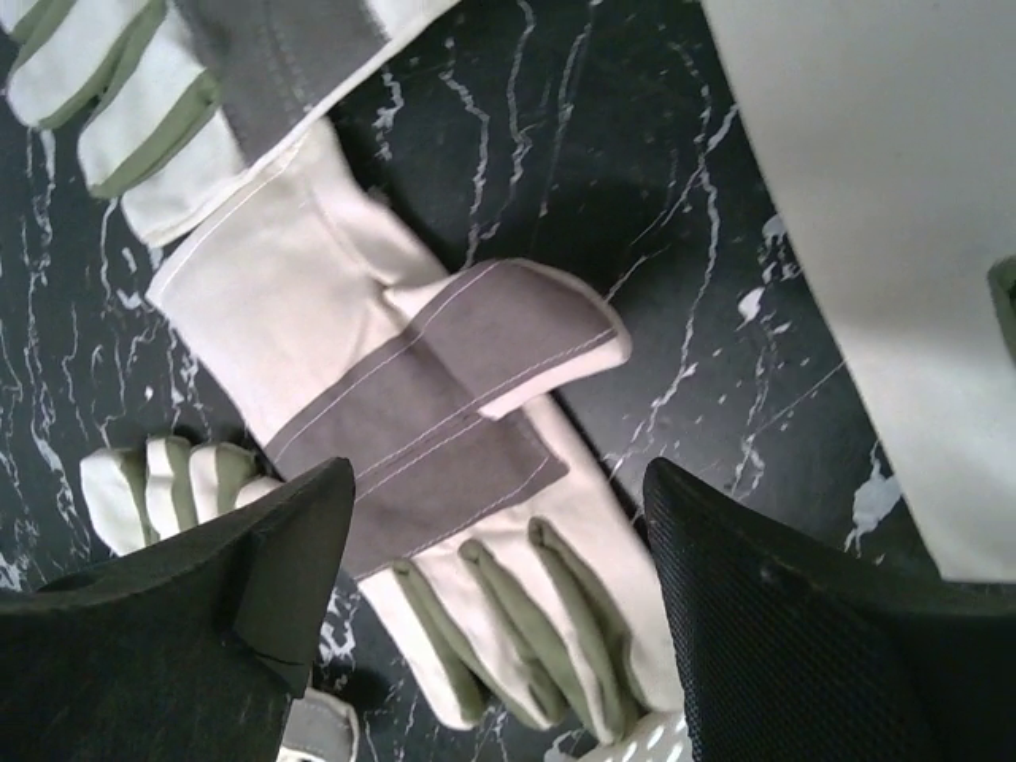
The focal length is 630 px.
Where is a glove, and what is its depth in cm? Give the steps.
Pixel: (499, 562)
Endpoints: (279, 159), (660, 710)
Span in the image = √((660 - 279)² + (710 - 159)²) = 670 px
Real span ≈ 24.0 cm
Distance from the camera = focal length · real span / span in the image = 630 · 24.0 / 670 = 22.6 cm
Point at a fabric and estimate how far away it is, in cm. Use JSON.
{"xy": [894, 205], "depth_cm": 15.1}
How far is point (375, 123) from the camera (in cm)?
21.2
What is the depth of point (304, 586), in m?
0.110
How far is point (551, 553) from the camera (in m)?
0.226
